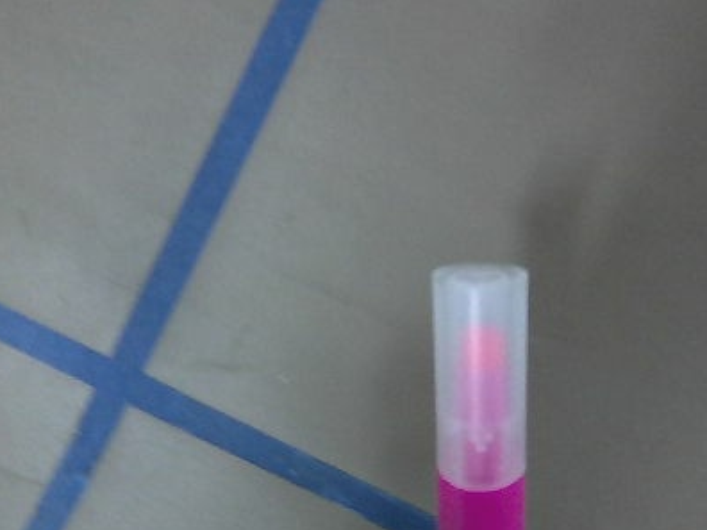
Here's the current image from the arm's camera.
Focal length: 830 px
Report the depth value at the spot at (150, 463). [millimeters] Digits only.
238
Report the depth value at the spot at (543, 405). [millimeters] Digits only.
225
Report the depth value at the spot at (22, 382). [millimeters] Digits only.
237
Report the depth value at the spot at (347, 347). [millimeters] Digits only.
228
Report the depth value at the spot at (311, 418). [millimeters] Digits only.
232
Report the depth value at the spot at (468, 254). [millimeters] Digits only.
220
